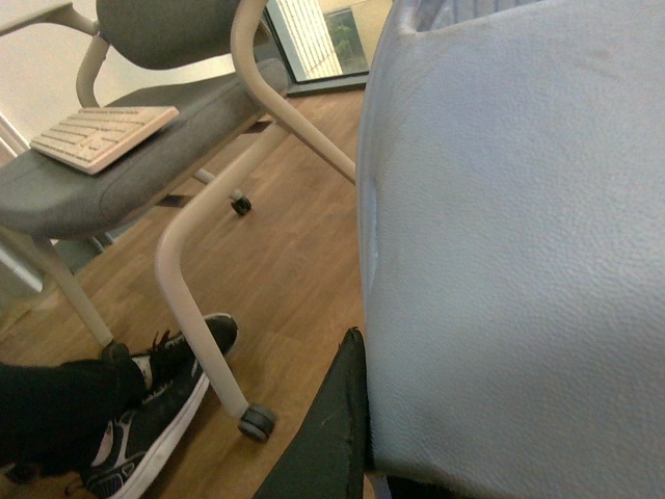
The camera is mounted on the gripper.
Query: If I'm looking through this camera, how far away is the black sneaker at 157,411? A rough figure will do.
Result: 64 centimetres
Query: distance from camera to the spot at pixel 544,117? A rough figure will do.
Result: 6 centimetres
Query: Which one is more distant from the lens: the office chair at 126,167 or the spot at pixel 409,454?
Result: the office chair at 126,167
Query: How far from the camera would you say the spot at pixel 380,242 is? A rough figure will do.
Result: 8 centimetres
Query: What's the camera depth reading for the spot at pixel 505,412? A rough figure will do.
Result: 6 centimetres
